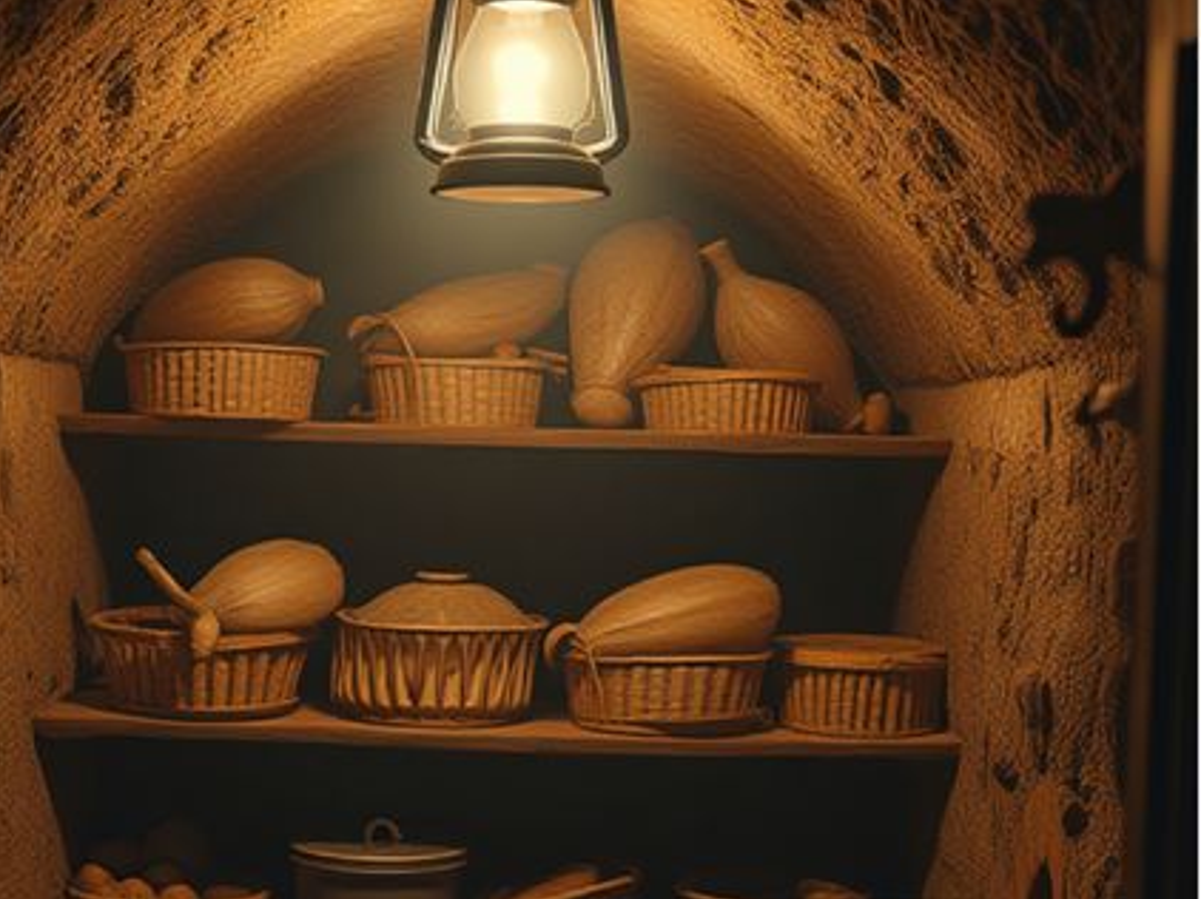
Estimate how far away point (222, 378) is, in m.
4.449
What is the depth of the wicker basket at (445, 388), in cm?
453.5
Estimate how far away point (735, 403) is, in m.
4.488
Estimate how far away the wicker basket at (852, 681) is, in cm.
447.3
